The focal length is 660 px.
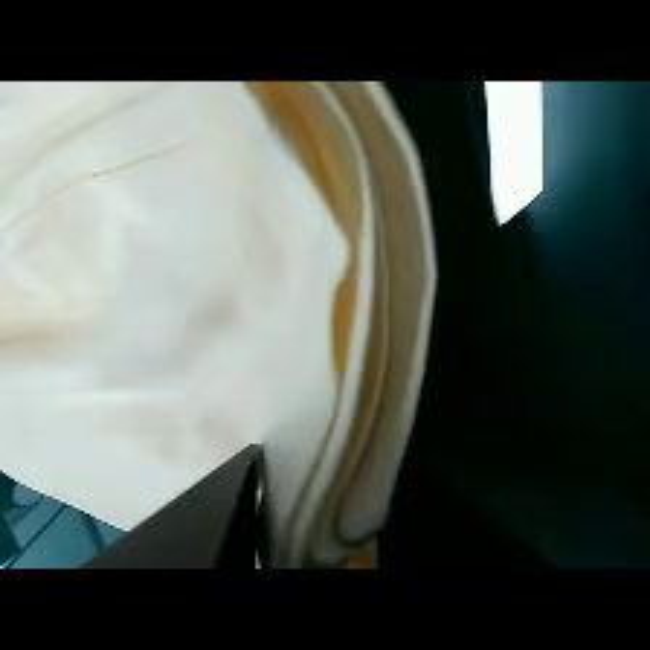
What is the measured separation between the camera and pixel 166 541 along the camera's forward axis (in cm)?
11.3

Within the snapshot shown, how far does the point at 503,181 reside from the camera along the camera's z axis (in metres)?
0.10

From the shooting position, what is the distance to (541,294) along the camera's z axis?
0.357 feet

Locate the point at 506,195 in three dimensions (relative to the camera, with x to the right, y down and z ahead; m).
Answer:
(0.035, -0.026, 0.104)

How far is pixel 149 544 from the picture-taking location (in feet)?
0.37

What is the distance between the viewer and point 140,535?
0.12 meters

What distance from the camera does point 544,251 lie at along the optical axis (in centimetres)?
10.5

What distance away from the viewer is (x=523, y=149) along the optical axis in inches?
3.87

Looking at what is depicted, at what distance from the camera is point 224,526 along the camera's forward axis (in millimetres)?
121

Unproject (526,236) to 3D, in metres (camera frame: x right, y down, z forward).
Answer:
(0.039, -0.020, 0.105)

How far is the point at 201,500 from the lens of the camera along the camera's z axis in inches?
5.14

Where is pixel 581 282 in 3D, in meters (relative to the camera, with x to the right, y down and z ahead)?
(0.046, -0.012, 0.103)
